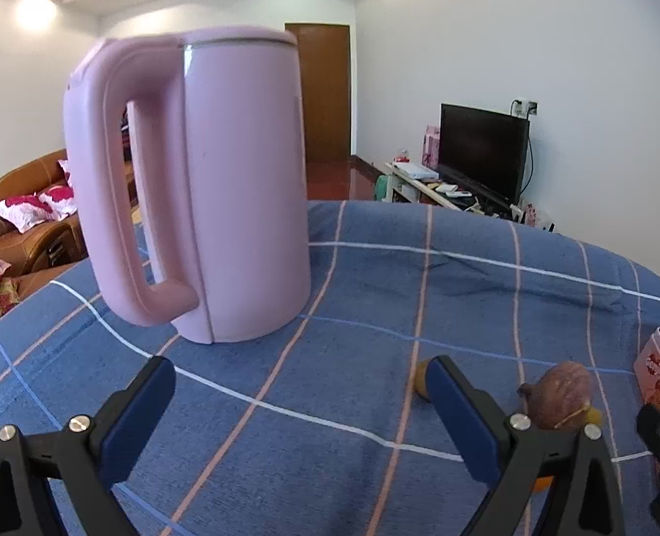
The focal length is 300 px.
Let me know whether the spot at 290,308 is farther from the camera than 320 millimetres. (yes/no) no
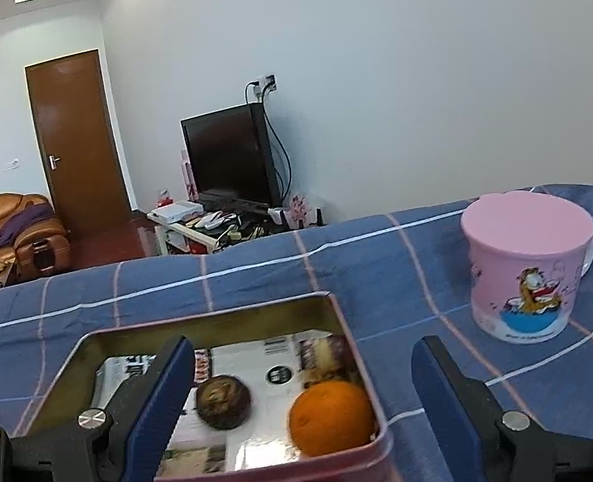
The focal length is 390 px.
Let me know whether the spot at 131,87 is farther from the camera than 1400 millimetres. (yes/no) yes
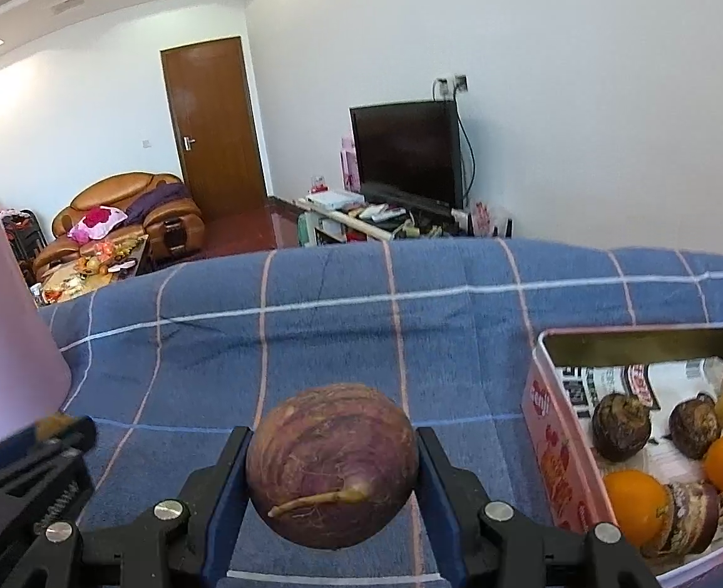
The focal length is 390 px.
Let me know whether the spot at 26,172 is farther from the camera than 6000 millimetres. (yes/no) no
